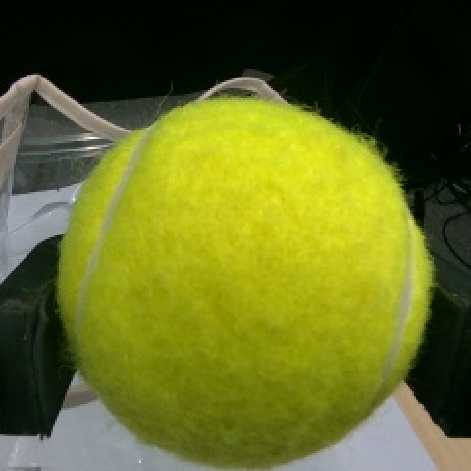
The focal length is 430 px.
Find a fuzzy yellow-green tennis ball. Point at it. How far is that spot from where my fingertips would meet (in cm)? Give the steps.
Where the fingertips would meet: pixel (223, 260), depth: about 11.2 cm
Fuzzy yellow-green tennis ball: pixel (246, 267), depth: about 5.8 cm
Forward = object depth - fingertip depth = 5.8 - 11.2 = -5.4 cm
Right of the fingertips: about -0.1 cm
Down from the fingertips: about -0.2 cm
Straight-line distance = sqrt(forward^2 + right^2 + down^2) = sqrt((-5.4)^2 + (-0.1)^2 + (-0.2)^2) = 5.4 cm
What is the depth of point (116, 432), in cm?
32.7
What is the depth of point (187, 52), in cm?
124.3
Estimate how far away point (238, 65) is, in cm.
134.4
